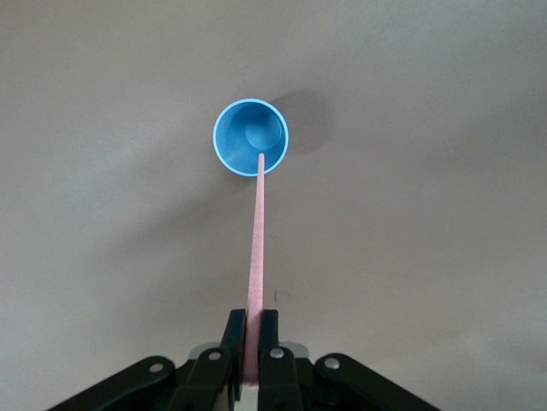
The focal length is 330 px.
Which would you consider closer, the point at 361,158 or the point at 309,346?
the point at 361,158

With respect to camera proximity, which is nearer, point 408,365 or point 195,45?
point 195,45

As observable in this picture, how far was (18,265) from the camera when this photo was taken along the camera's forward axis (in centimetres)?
56.4

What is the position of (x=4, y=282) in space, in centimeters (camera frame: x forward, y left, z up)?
(57.9, 47.8, -13.3)

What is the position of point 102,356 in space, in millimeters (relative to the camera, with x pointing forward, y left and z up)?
(606, 319, -277)

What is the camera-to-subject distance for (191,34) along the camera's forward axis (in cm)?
41.7

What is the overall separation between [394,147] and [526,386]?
0.440 m

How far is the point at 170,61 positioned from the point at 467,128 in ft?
1.282

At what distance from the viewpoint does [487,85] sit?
1.294ft

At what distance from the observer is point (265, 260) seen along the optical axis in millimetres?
503

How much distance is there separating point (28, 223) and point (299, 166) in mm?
451

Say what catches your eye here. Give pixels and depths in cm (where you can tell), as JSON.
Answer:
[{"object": "pink chopstick", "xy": [255, 248]}, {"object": "blue cup", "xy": [250, 138], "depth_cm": 44.4}]

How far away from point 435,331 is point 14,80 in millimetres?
719

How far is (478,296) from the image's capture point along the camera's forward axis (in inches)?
18.90

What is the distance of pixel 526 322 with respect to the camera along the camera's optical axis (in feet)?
1.586

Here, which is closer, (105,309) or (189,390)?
(189,390)

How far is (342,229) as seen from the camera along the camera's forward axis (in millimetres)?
473

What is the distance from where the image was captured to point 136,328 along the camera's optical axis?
57.4 cm
